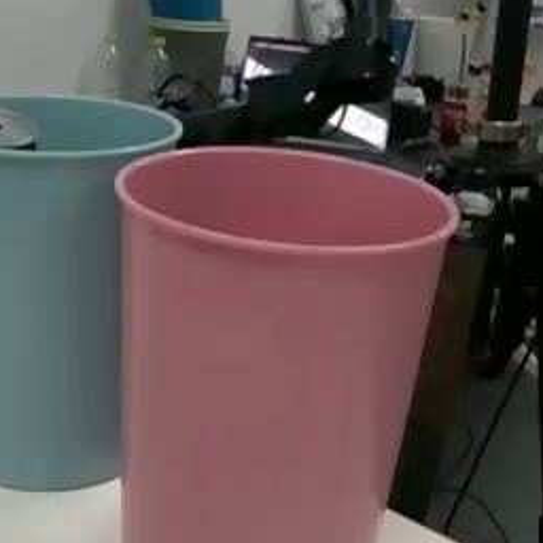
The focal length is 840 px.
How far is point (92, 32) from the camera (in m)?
1.954
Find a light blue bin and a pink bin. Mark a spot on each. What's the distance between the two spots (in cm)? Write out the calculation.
Light blue bin: at (24, 278), depth ≈ 46.5 cm
Pink bin: at (274, 344), depth ≈ 35.2 cm
Offset in the image plane ≈ 13.6 cm
Depth offset = 46.5 − 35.2 = 11.3 cm
Straight-line distance = √(offset in the image plane² + depth offset²) = √(13.6² + 11.3²) = 17.7 cm
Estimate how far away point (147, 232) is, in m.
0.359
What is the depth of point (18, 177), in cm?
43.4
